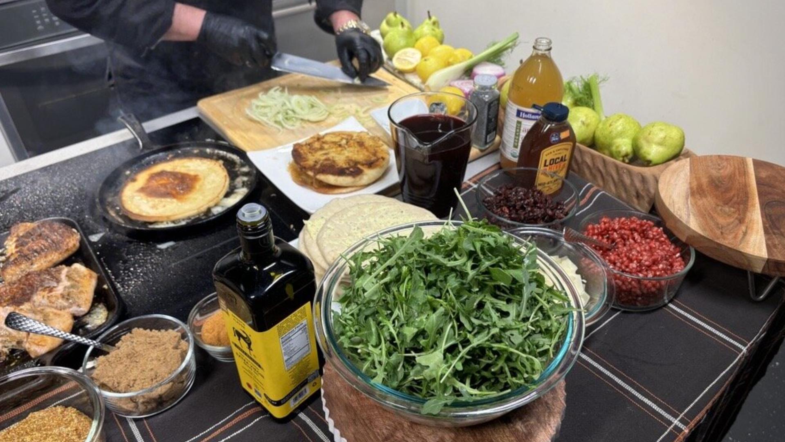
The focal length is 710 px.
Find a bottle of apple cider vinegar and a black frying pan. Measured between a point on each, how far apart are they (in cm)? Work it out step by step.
Bottle of apple cider vinegar: pixel (528, 95), depth ≈ 116.6 cm
Black frying pan: pixel (165, 153), depth ≈ 129.2 cm
Offset across the image ≈ 64.1 cm
Depth offset = 129.2 - 116.6 = 12.6 cm
Distance = √(offset across the image² + depth offset²) = √(64.1² + 12.6²) = 65.3 cm
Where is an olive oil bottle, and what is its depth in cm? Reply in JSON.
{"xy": [269, 314], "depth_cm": 76.9}
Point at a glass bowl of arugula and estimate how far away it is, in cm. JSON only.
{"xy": [448, 321], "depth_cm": 75.0}
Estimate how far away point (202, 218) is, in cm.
115.2
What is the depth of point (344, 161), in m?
1.22
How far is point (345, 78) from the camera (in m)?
1.51
